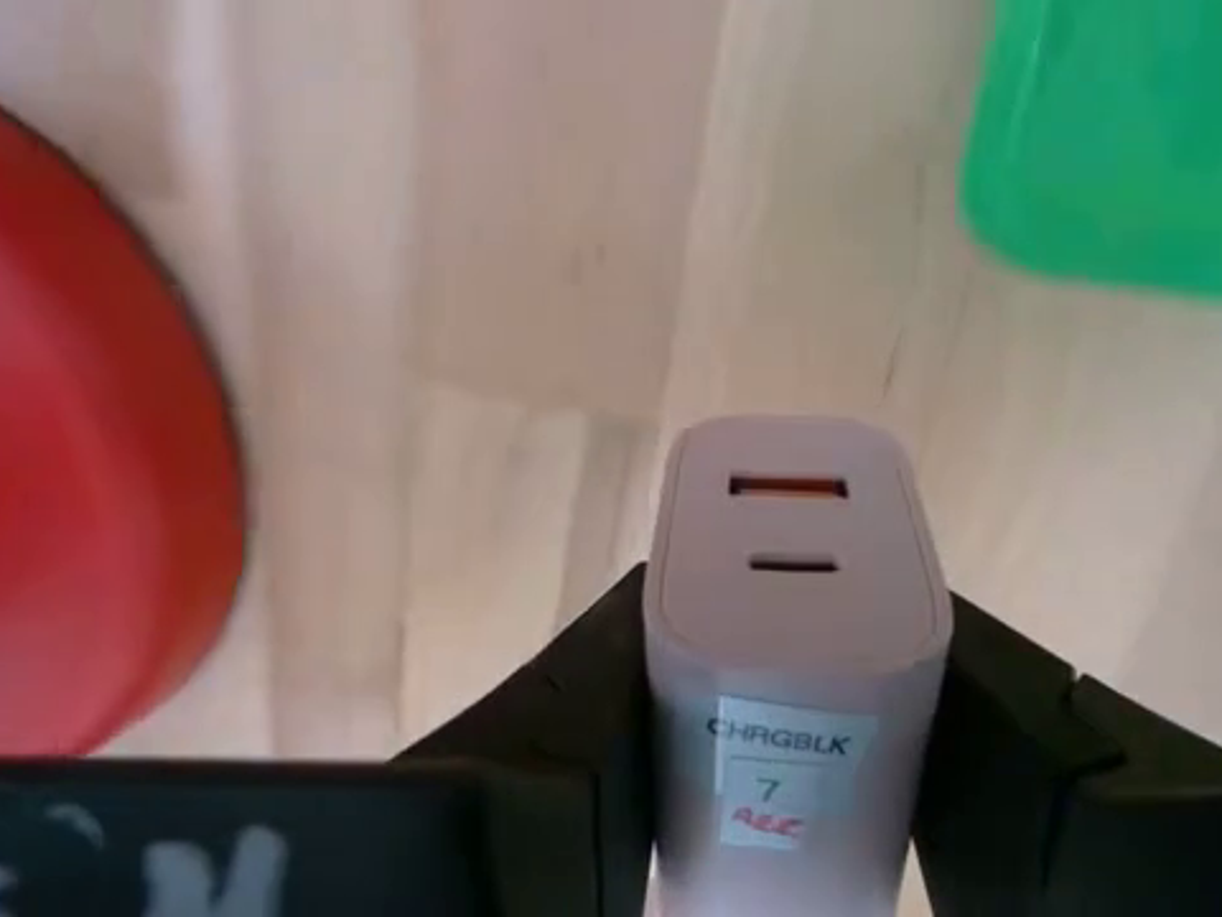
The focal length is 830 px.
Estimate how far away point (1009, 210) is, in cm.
12.8
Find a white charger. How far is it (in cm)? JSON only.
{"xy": [795, 635], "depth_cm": 7.0}
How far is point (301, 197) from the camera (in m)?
0.139
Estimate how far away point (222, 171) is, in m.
0.140
